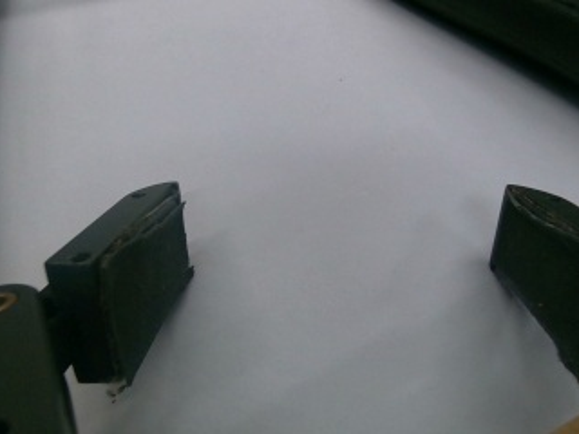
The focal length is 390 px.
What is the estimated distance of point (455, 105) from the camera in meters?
0.136

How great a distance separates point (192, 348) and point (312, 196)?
5.3 cm

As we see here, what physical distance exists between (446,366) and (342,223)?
45 millimetres

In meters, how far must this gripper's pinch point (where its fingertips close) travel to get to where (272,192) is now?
0.021

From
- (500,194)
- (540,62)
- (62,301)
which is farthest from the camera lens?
(540,62)

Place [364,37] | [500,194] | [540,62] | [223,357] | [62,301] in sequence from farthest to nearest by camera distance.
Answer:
[364,37] > [540,62] > [500,194] > [223,357] > [62,301]

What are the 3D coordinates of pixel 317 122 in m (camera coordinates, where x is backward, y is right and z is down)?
(-0.134, 0.010, -0.033)

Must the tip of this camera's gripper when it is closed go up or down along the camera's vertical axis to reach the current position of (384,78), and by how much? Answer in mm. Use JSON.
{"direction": "up", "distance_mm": 48}

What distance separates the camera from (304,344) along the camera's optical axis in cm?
9.4

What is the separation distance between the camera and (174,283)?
90 millimetres

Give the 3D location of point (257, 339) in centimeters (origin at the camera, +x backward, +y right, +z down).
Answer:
(-9.5, -0.7, 2.9)

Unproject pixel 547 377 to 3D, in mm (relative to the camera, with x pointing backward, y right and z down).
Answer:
(-81, 56, 35)

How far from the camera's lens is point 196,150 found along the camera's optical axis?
0.130m

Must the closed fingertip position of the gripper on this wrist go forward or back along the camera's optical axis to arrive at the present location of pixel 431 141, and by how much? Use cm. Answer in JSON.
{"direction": "forward", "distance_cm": 2.0}

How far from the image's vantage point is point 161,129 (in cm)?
13.6

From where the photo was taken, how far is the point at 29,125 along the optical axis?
14.0 centimetres

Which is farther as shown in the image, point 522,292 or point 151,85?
point 151,85

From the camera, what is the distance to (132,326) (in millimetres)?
71

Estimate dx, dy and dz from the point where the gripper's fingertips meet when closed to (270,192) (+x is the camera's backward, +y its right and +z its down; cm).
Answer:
(-1.2, -1.7, -0.3)

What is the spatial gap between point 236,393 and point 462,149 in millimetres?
99

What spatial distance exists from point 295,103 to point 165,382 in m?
0.097

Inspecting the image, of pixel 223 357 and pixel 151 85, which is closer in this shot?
pixel 223 357

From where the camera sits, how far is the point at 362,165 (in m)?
0.123

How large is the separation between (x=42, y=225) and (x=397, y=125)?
0.372 feet

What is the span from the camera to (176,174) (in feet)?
0.410

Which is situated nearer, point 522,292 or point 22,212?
point 522,292
